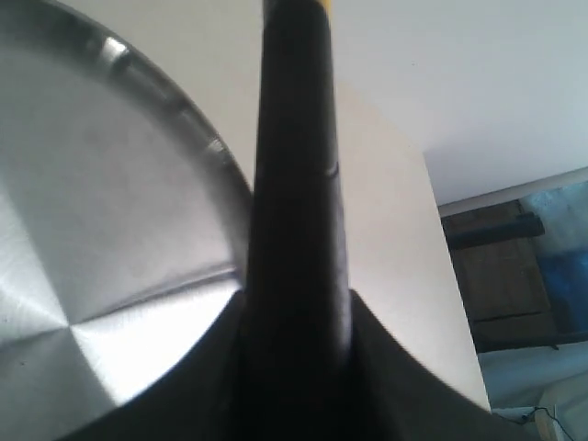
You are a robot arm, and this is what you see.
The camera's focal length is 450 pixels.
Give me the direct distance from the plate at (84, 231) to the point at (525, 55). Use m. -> 0.62 metres
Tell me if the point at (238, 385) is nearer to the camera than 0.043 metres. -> No
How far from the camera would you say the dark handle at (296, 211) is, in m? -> 0.09 metres
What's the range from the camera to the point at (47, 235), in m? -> 0.17 metres
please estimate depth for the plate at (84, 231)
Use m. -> 0.19 metres
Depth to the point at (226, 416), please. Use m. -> 0.06 metres
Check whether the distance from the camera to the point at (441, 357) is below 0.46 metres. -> No
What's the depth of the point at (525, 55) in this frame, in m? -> 0.61 metres
